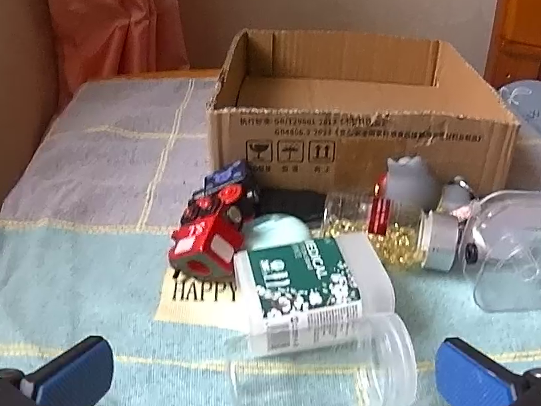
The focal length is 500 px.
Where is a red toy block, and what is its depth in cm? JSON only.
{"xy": [205, 247], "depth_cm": 30.0}
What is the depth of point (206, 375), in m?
0.272
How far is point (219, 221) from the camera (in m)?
0.315
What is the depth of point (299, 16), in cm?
108.0
